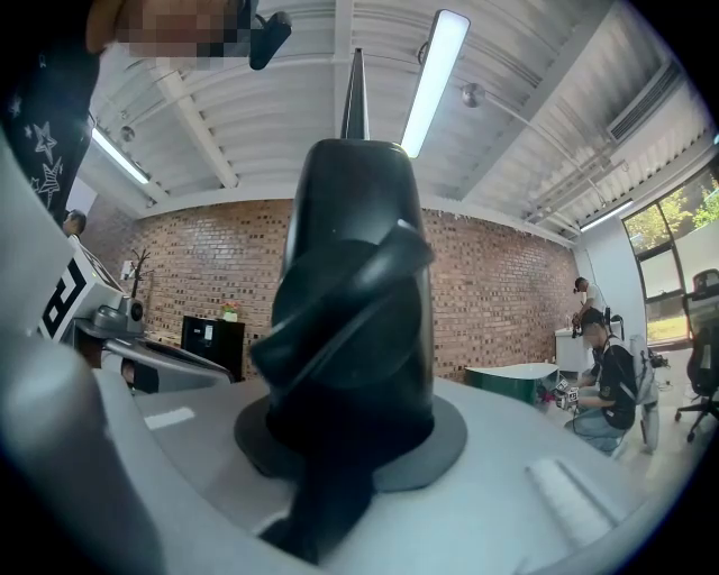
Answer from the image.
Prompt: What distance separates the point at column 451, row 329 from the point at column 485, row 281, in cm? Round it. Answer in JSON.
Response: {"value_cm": 66}

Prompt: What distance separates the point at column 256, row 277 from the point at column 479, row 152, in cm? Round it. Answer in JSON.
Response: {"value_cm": 238}

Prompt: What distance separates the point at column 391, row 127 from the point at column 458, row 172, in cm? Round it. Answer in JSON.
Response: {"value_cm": 89}

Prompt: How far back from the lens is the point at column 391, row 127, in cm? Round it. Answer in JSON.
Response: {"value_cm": 112}

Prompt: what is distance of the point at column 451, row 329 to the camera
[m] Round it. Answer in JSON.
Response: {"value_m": 1.35}

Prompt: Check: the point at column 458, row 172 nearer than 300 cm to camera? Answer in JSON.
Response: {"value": true}

